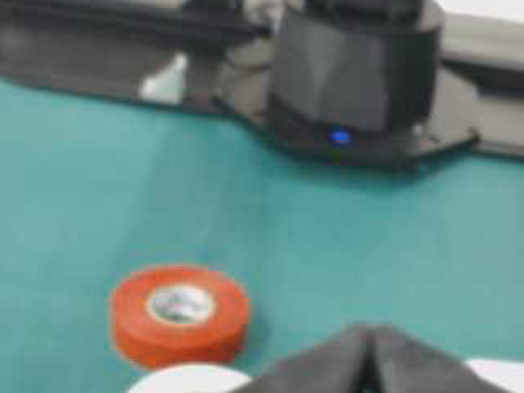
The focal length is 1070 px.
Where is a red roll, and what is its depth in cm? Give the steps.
Location: (174, 313)
Edges: (112, 316), (248, 316)
Apparent size = 248 - 112 = 136 px
Physical size ~ 7.1 cm
Depth = focal length * physical size / apparent size = 1070 * 7.1 / 136 = 55.9 cm
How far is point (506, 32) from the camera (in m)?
1.31
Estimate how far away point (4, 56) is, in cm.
83.5
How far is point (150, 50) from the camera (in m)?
0.89
